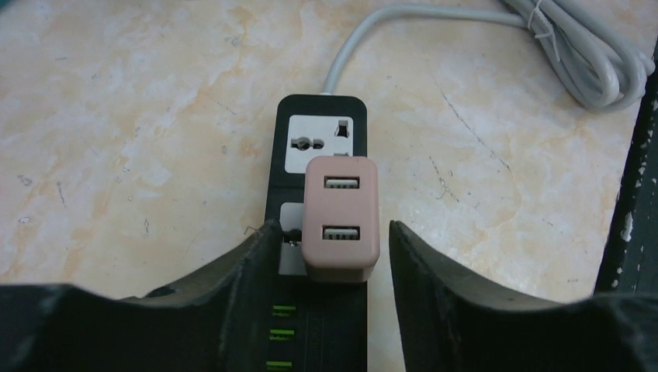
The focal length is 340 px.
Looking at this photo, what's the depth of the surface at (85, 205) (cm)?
18.9
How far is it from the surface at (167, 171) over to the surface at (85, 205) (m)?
0.048
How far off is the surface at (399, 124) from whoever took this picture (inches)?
8.4
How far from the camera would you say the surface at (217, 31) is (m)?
0.240
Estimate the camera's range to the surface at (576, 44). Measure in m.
0.205
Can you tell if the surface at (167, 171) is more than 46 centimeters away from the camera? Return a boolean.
false
